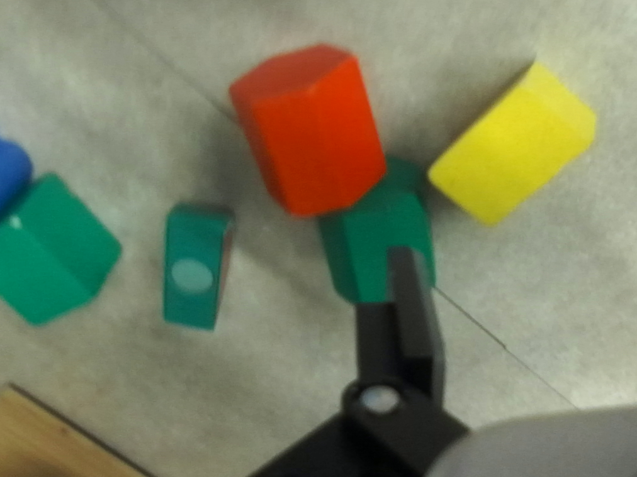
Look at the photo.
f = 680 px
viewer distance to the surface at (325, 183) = 0.21 m
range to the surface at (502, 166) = 0.20 m
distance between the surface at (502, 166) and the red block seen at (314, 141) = 0.06 m
